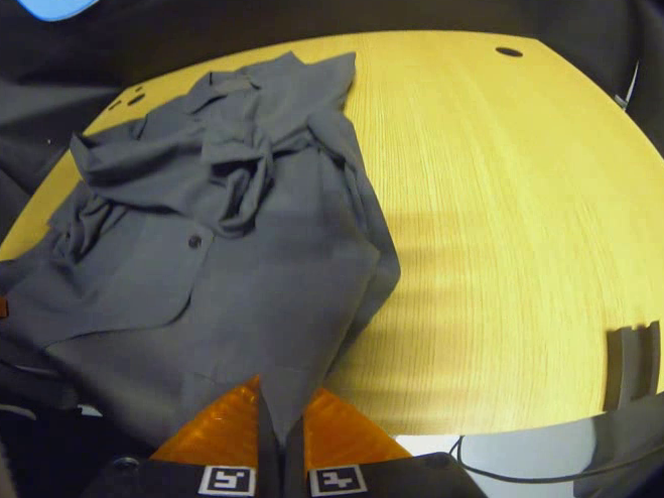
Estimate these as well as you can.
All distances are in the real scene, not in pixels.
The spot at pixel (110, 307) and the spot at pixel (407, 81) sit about 51 cm from each other.
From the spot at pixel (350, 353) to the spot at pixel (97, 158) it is 35 cm.
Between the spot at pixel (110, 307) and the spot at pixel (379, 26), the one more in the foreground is the spot at pixel (110, 307).
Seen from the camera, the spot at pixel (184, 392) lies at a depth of 21 cm.
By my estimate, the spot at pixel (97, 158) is 28 cm from the camera.
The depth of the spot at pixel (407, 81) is 41 cm.
